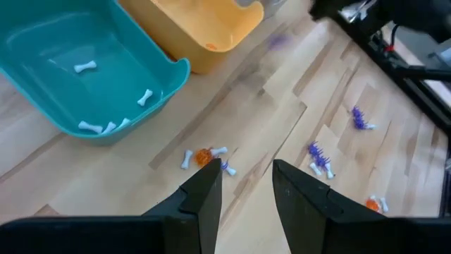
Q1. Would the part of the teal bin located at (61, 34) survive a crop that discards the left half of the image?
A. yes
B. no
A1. B

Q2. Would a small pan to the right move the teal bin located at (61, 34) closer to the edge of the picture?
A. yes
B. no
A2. A

